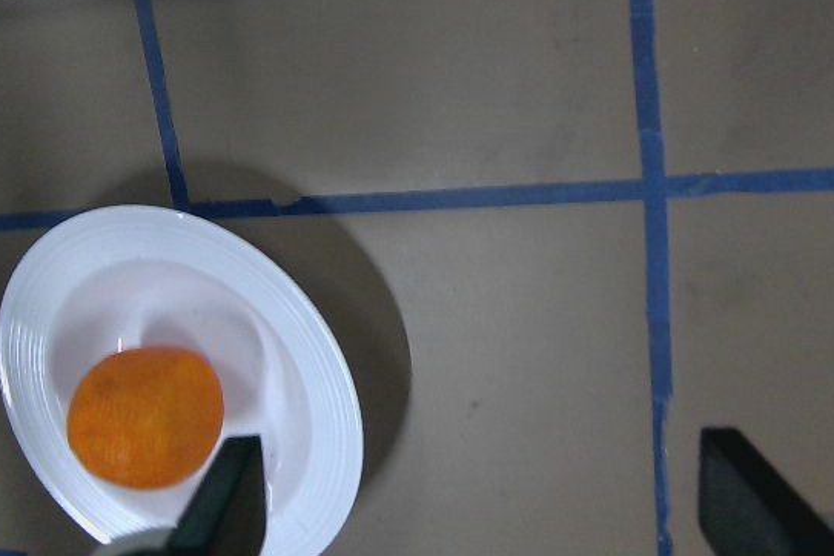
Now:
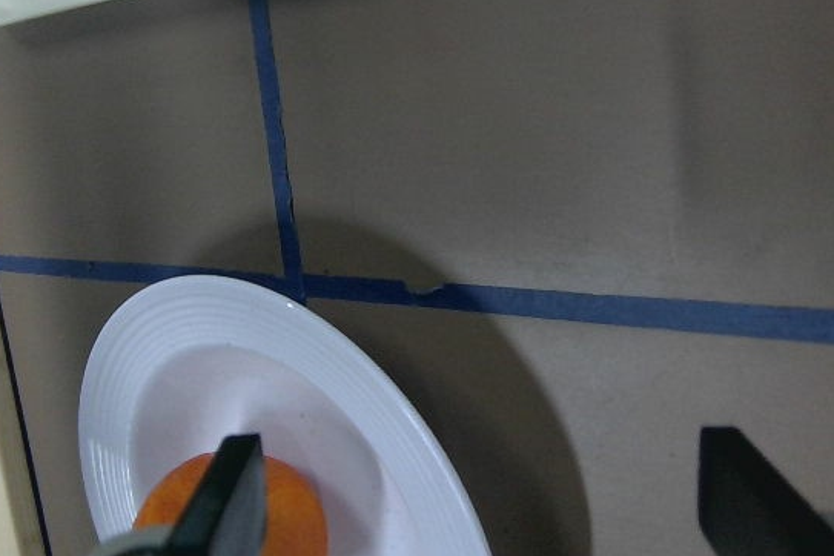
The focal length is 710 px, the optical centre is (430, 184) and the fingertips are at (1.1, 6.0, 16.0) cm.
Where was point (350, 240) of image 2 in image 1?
[228, 173]
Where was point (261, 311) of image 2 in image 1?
[166, 226]
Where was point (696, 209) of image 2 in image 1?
[458, 132]
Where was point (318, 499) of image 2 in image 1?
[212, 372]
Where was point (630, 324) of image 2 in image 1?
[426, 208]
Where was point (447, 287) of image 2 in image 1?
[303, 199]
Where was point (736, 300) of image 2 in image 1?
[484, 185]
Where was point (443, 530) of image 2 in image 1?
[315, 360]
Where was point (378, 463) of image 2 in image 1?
[259, 333]
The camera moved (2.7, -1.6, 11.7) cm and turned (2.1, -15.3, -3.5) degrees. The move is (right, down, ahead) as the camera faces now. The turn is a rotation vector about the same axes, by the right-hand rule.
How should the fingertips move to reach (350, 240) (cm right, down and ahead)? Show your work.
Match in image 1: (228, 173)
Lens distortion: small
With the camera's turn undone = (228, 173) rotated by (-2.1, 15.3, 3.5) degrees = (423, 193)
Shift in x = 423 - 350 = 73 px
Pixels from centre = 423 - 430 = -7 px
Depth = (focal length * move right - pixels from centre * move ahead) / shift = (710 * 2.7 - (-7) * 11.7) / 73 = (1917 - (-81.9)) / 73 = 1998.9 / 73 = 27.4 cm
Right of the camera = (x - centre x) * depth / focal length = (350 - 430) * 27.4 / 710 = -3.1 cm
Down from the camera = (y - centre y) * depth / focal length = (240 - 184) * 27.4 / 710 = 2.2 cm
Offset = (right, down, depth) - fingertips = (-3.1, 2.2, 27.4) - (1.1, 6.0, 16.0) = (-4.2, -3.8, 11.4) cm
Is that point where the fingertips would close? no
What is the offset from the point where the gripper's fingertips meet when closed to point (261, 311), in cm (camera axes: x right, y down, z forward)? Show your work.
Match in image 1: (166, 226)
Lens distortion: small
With the camera's turn undone = (166, 226) rotated by (-2.1, 15.3, 3.5) degrees = (364, 239)
Shift in x = 364 - 261 = 103 px
Pixels from centre = 364 - 430 = -66 px
Depth = (focal length * move right - pixels from centre * move ahead) / shift = (710 * 2.7 - (-66) * 11.7) / 103 = (1917 - (-772.2)) / 103 = 2689.2 / 103 = 26.1 cm
Right of the camera = (x - centre x) * depth / focal length = (261 - 430) * 26.1 / 710 = -6.2 cm
Down from the camera = (y - centre y) * depth / focal length = (311 - 184) * 26.1 / 710 = 4.7 cm
Offset = (right, down, depth) - fingertips = (-6.2, 4.7, 26.1) - (1.1, 6.0, 16.0) = (-7.3, -1.3, 10.1) cm
Is that point where the fingertips would close? no
